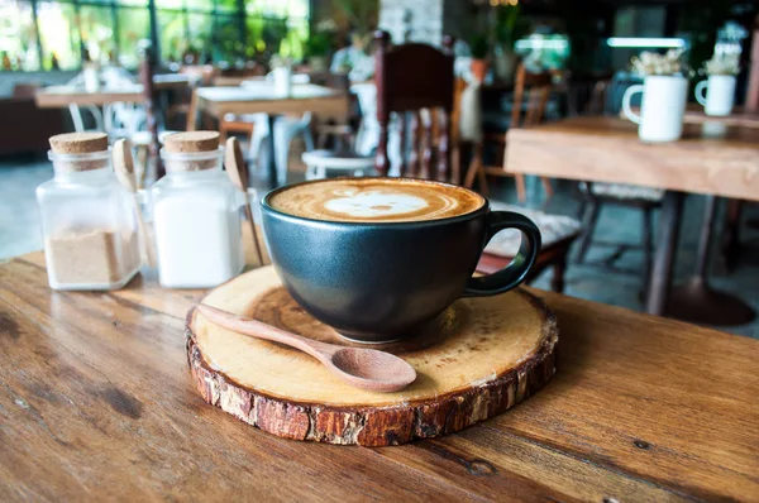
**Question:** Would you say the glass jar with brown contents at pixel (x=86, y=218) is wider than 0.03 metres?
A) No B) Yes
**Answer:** B) Yes

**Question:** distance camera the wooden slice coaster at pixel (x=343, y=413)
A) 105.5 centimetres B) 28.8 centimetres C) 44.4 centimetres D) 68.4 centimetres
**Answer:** C) 44.4 centimetres

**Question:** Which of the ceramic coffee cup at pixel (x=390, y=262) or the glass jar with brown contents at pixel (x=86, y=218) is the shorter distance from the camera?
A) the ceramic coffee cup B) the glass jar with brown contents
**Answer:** A) the ceramic coffee cup

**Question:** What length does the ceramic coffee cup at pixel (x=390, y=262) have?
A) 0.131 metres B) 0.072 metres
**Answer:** A) 0.131 metres

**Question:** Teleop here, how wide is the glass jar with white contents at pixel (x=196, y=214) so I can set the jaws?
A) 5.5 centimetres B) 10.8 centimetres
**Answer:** A) 5.5 centimetres

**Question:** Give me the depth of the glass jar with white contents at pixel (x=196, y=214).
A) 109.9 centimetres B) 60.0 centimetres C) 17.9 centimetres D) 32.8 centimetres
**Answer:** B) 60.0 centimetres

